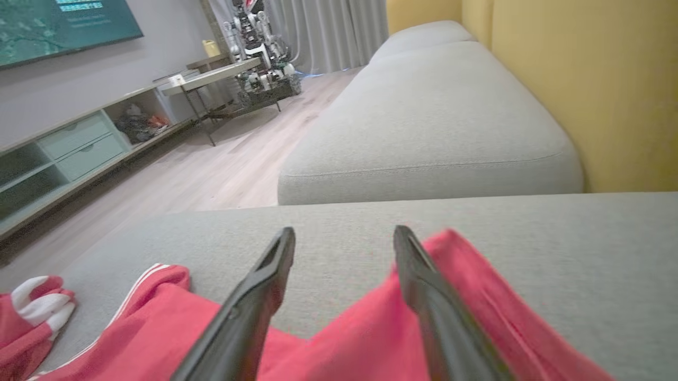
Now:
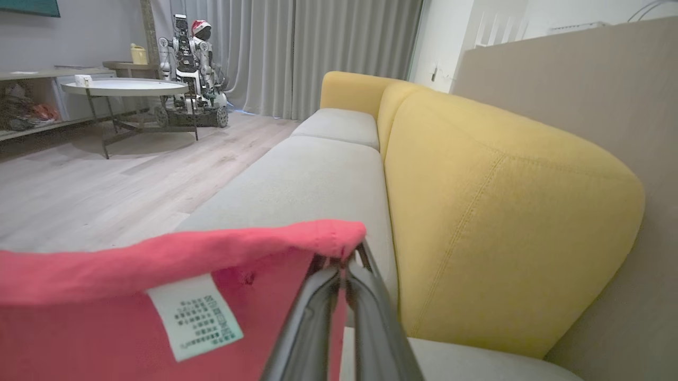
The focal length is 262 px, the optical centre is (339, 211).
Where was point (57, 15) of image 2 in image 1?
[141, 34]
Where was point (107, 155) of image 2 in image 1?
[213, 143]
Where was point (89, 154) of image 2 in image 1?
[200, 146]
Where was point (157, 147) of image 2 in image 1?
[249, 126]
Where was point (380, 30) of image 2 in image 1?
out of view
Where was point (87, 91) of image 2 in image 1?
[181, 88]
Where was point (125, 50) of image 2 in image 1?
[199, 49]
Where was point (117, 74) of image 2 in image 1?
[200, 71]
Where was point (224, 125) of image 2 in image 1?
[299, 91]
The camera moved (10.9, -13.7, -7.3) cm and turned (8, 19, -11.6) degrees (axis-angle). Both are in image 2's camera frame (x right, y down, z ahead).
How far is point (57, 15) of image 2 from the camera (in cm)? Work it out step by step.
In image 1: (141, 34)
Lens distortion: too large to triangulate
Estimated depth ≈ 185.1 cm
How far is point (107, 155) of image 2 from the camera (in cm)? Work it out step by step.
In image 1: (213, 143)
Lens distortion: small
Without the rotation = (213, 143) rotated by (-8, -19, 11.6) degrees = (107, 131)
Parallax in y = 131 − 155 = -24 px
Pixels from centre = 131 − 211 = -80 px
Depth = (focal length × move down − pixels from centre × move ahead) / parallax = (262 × (-13.7) − (-80) × (-7.3)) / (-24) = (-3589.4 − 584) / (-24) = -4173.4 / (-24) = 173.9 cm
